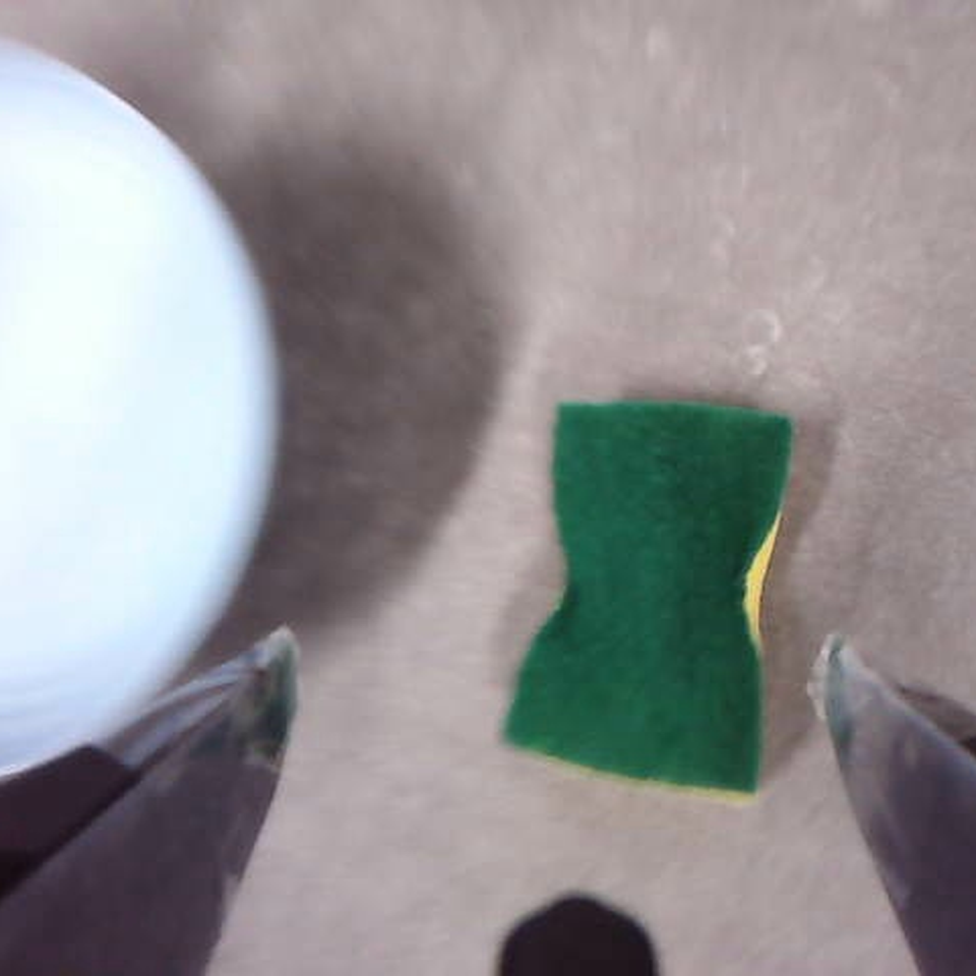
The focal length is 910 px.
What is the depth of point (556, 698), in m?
0.243
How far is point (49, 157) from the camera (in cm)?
31.0
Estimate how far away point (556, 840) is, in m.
0.260
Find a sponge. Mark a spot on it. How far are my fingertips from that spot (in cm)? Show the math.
Where the fingertips would meet: pixel (562, 662), depth ≈ 13.4 cm
Sponge: pixel (639, 676), depth ≈ 23.8 cm
Ahead = object depth - fingertip depth = 23.8 - 13.4 = 10.4 cm
Right of the fingertips ≈ 2.0 cm
Down from the fingertips ≈ 2.4 cm
Straight-line distance = √(ahead² + right² + down²) = √(10.4² + 2.0² + 2.4²) = 10.9 cm
